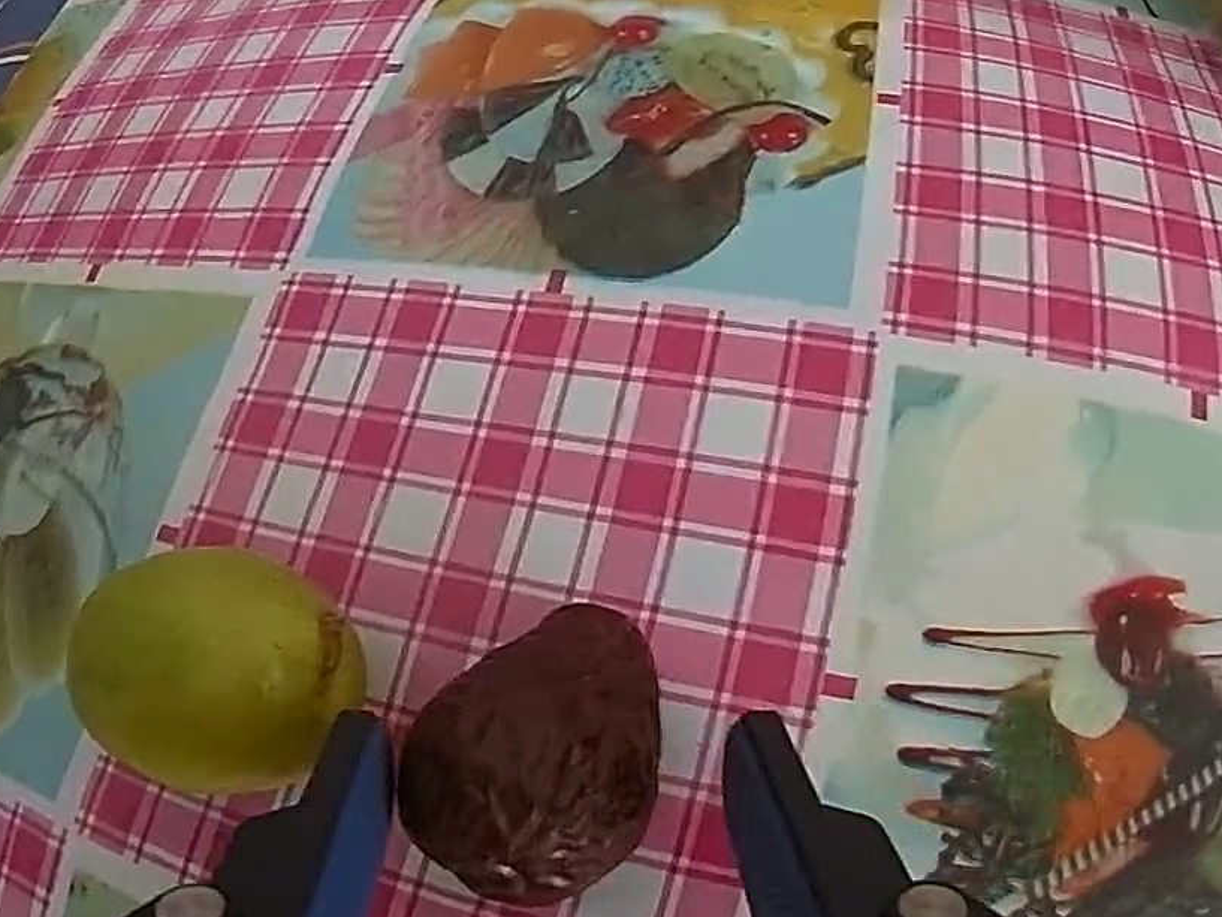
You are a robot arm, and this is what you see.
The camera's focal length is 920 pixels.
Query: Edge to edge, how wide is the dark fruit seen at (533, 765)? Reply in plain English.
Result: roughly 3.9 cm
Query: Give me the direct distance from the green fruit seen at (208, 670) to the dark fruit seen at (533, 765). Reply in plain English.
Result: Close to 4.9 cm.
